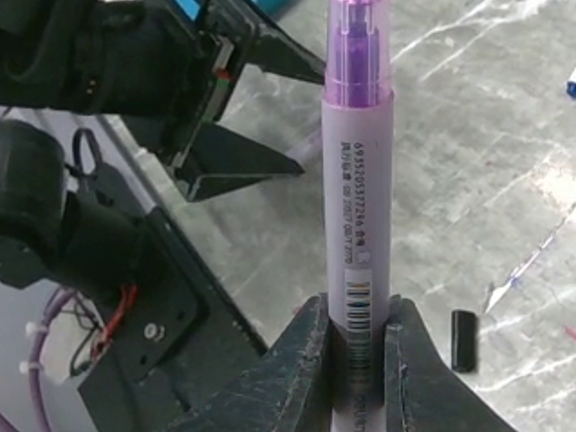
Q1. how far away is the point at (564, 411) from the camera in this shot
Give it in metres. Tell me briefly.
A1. Somewhere near 0.315 meters.

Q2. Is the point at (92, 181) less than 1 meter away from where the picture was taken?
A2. yep

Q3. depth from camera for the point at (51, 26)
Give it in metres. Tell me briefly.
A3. That's 0.319 meters.

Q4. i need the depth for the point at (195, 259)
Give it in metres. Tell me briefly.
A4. 0.511 meters from the camera.

